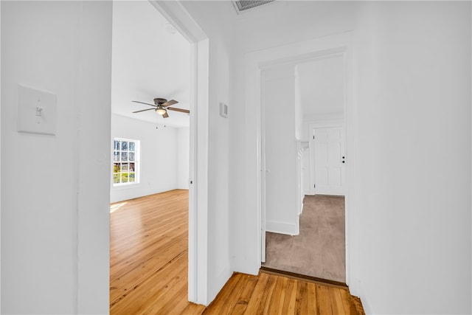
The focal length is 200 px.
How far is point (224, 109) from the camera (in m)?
1.670
